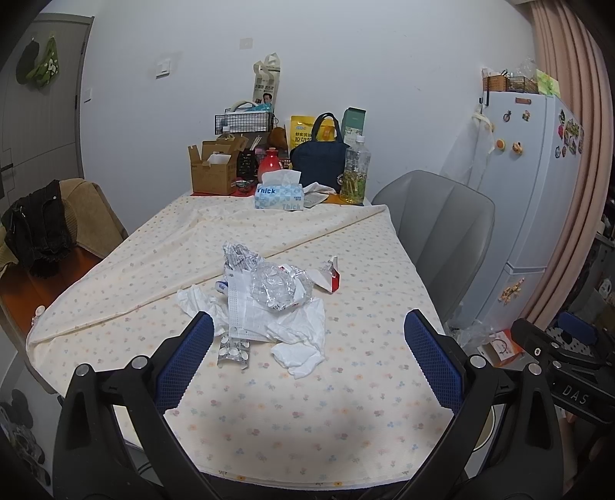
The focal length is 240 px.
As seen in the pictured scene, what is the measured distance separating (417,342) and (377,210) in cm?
66.1

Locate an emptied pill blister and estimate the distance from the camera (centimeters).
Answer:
(233, 352), 23.9 centimeters

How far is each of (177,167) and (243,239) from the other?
945 millimetres

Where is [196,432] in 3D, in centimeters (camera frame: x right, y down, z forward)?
(-11.2, 18.7, 16.4)

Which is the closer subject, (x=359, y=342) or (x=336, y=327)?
(x=359, y=342)

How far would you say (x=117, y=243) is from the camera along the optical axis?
1.700 feet

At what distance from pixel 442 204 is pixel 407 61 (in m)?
0.809

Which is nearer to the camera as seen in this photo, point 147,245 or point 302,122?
point 147,245

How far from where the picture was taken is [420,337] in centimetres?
9.0

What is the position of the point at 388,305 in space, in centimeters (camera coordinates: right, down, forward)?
(13.2, 9.7, 36.3)

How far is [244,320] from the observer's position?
0.859ft

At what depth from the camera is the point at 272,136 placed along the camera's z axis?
100.3 cm

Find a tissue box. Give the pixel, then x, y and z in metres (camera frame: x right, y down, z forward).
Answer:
[280, 194], at (-0.075, -0.142, 0.633)

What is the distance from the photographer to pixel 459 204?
2.120 ft

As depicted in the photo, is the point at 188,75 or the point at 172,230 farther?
the point at 188,75

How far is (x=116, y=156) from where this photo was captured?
105.6cm

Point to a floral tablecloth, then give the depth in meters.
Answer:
[308,415], 0.202 meters

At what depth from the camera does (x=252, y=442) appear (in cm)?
16.8

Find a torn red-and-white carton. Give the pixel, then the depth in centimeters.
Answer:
(331,278), 38.4 centimeters

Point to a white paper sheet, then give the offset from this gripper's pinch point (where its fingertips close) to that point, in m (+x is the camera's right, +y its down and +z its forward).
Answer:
[242,304], offset (-0.078, 0.035, 0.143)

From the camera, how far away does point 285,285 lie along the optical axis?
30.3cm

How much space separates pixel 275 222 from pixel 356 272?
9.62 inches

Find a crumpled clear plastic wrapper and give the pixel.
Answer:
[275, 287]
